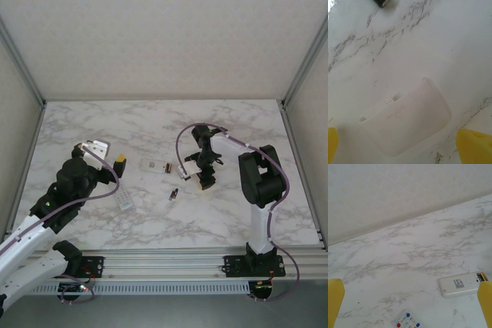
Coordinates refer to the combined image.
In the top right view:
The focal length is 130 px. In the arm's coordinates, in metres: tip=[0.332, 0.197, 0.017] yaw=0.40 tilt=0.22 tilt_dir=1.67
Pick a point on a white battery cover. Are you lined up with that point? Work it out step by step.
White battery cover: at (406, 121)
Going straight down, the gripper lands at: (396, 129)
Gap right in the picture: about 0.007 m
Gap up in the picture: about 0.007 m
Picture right, in the arm's axes = (cos(yaw), sin(yaw)) = (cos(0.40), sin(0.40)) = (0.921, 0.389)
Picture up, in the arm's axes = (-sin(yaw), cos(yaw)) = (-0.389, 0.921)
Move = gap right * picture right + gap up * picture up = 0.007 * (0.921, 0.389) + 0.007 * (-0.389, 0.921) = (0.004, 0.009) m
Goal = tip + move = (0.332, 0.197) + (0.004, 0.009) = (0.336, 0.206) m
Distance to move = sqrt(0.004^2 + 0.009^2) = 0.010 m
Lined up (within 0.02 m)? 0.010 < 0.02, so yes
